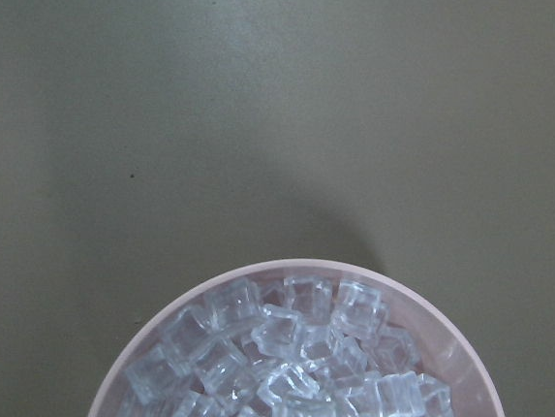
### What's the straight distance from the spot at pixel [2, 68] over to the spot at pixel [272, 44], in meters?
roughly 0.179 m

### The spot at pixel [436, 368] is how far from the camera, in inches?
roughly 9.8 in

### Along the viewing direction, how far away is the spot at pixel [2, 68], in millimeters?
roughly 291 mm

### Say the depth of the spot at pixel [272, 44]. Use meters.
roughly 0.309 m

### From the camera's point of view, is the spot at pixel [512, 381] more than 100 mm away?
yes

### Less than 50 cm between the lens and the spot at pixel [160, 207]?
yes

